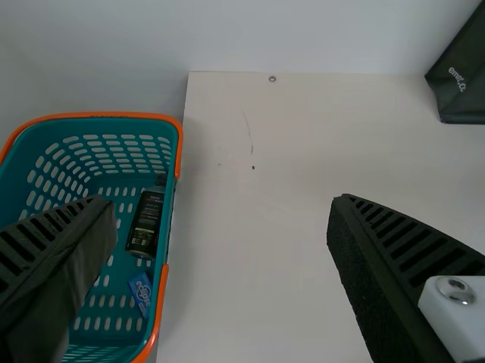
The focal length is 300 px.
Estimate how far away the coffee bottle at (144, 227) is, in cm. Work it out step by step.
Real span ≈ 13.0 cm
Endpoints: (140, 257), (150, 188)
Span in pixels = sqrt((150 - 140)^2 + (257 - 188)^2) = 70 px
Depth = focal length * real span / span in pixels = 300 * 13.0 / 70 = 55.7 cm
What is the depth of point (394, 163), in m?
0.506
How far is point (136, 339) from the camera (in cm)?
50.0
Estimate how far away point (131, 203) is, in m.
0.623
